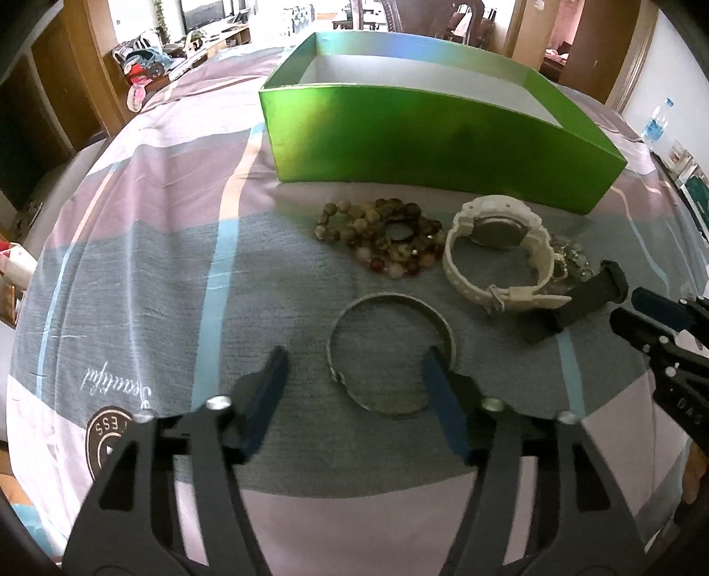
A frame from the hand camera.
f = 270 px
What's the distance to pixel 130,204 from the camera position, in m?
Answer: 0.169
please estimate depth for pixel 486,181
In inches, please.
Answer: 6.6
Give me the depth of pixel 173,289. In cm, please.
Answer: 13.8
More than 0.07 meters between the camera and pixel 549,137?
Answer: Yep
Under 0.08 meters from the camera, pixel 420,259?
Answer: Nope
